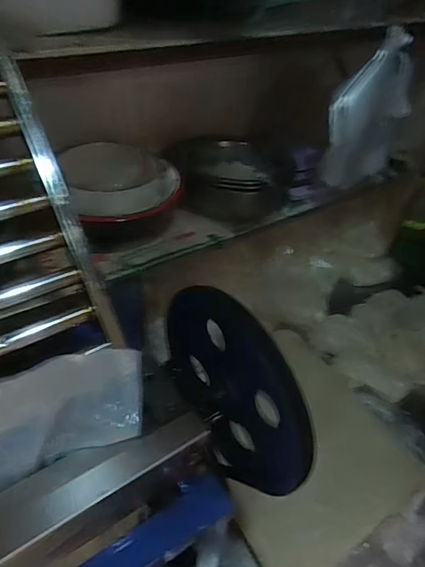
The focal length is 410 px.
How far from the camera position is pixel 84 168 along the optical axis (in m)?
0.63

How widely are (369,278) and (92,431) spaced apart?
2.746ft

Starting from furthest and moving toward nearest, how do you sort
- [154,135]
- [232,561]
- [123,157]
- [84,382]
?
1. [154,135]
2. [123,157]
3. [232,561]
4. [84,382]

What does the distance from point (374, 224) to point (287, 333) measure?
359 millimetres

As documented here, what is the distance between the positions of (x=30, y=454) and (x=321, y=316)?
0.67m

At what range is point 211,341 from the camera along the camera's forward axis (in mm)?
403

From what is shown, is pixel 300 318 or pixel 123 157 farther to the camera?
pixel 300 318

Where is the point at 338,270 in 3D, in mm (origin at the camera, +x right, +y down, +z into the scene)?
(317, -34, 1044)

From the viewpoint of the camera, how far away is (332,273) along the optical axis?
3.438ft

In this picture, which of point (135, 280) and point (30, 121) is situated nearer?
point (30, 121)

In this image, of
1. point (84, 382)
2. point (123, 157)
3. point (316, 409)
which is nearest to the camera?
point (84, 382)

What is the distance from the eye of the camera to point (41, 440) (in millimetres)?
332

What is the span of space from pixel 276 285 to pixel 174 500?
612 millimetres

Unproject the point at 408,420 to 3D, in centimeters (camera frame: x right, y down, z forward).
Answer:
(33.9, 23.6, 71.4)

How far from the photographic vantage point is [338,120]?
2.027ft

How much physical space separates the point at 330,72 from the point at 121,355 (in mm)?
782

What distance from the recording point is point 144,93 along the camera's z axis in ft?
2.25

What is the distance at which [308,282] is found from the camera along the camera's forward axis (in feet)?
3.00

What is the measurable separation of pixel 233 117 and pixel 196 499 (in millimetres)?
647

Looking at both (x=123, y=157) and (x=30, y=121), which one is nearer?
(x=30, y=121)

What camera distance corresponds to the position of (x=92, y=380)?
0.34 meters

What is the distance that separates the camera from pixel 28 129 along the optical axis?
0.34 metres

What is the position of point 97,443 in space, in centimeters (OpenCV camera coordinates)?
(-9.4, 13.2, 34.0)
